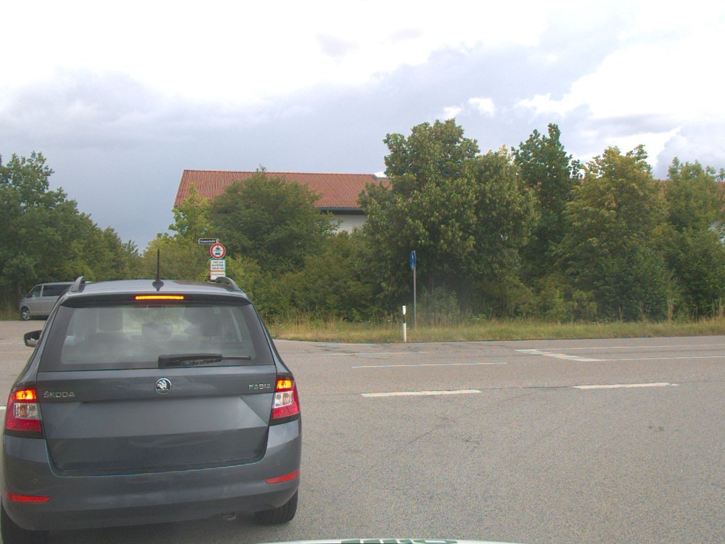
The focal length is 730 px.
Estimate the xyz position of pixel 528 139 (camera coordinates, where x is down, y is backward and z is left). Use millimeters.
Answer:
(-6853, -39851, -9017)

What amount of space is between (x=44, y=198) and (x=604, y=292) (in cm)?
3186

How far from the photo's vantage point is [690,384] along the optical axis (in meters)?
10.2

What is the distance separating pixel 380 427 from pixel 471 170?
2351 centimetres

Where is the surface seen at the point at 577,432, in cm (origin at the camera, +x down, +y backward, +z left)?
(149, -715, -210)

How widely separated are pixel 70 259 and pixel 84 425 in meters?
53.7

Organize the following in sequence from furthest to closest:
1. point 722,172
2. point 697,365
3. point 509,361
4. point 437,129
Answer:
point 722,172 → point 437,129 → point 509,361 → point 697,365

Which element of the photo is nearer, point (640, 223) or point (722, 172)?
point (640, 223)

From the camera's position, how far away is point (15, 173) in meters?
41.9

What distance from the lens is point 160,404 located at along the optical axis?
3.54 m

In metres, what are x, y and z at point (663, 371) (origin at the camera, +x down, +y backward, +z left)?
(1.55, -12.03, -4.94)

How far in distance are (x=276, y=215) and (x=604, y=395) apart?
27.4 metres

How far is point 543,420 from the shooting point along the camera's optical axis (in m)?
7.95

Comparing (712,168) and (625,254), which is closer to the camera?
(625,254)

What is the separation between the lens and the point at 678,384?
33.9 ft

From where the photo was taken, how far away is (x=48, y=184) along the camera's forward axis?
43.1 m

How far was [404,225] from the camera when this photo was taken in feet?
97.2

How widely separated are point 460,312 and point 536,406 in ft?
70.2

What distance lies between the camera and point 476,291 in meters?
35.9

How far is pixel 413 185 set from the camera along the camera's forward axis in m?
30.0

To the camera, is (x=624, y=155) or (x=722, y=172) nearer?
(x=624, y=155)

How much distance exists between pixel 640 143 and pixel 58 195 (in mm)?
32470

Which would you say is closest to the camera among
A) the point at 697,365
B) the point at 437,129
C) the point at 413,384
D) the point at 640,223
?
the point at 413,384
